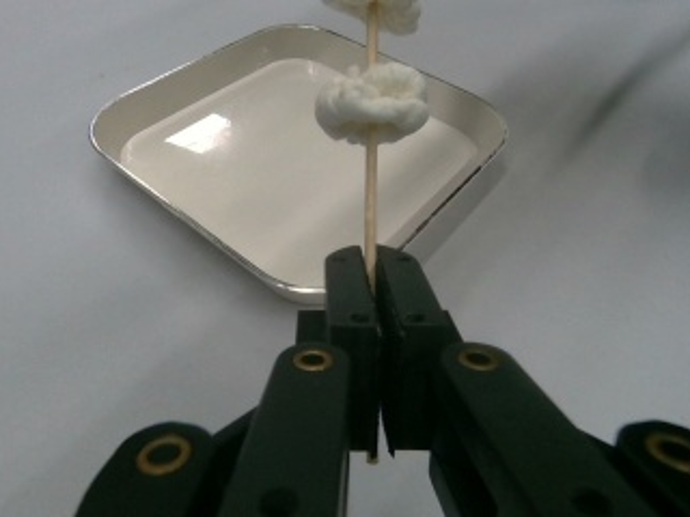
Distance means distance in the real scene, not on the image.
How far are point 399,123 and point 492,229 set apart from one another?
0.375 ft

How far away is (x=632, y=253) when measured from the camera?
0.205 metres

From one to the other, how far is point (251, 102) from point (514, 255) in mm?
152

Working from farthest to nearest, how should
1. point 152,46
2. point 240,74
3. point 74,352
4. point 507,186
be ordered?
1. point 152,46
2. point 240,74
3. point 507,186
4. point 74,352

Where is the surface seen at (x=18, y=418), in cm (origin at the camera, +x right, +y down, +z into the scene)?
(-10.0, 4.9, 13.6)

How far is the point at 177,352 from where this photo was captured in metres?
0.155

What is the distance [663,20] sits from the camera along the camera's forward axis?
1.172 ft

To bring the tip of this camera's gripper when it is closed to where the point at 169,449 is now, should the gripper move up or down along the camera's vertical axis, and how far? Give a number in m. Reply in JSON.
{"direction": "down", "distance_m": 0.016}

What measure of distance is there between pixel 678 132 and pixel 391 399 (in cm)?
27.0

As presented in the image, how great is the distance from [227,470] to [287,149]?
182 mm

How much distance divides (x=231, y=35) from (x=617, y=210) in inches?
9.54

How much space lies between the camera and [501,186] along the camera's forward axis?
22.5cm

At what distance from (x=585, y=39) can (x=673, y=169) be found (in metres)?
0.135

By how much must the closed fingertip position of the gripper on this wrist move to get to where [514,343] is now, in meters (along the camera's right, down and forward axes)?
(0.058, 0.023, 0.057)

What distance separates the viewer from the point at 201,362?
154 mm

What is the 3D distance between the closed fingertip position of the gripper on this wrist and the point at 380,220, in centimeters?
9.1

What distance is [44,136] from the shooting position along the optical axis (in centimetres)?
21.8

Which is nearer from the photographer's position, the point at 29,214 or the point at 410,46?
the point at 29,214

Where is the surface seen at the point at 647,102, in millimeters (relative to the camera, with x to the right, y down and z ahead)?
(177, -92, 283)

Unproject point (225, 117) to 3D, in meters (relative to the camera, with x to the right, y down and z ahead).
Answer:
(-0.061, -0.072, 0.235)

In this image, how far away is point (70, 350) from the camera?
0.499ft

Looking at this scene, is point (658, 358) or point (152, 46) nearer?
point (658, 358)

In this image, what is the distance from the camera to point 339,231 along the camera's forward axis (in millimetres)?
195

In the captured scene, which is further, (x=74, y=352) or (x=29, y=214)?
(x=29, y=214)

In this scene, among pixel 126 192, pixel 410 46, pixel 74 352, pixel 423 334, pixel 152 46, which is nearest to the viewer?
pixel 423 334

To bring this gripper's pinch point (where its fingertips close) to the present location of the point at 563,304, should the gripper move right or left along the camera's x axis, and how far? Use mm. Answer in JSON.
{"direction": "right", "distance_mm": 81}

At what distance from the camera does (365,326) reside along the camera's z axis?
3.05 inches
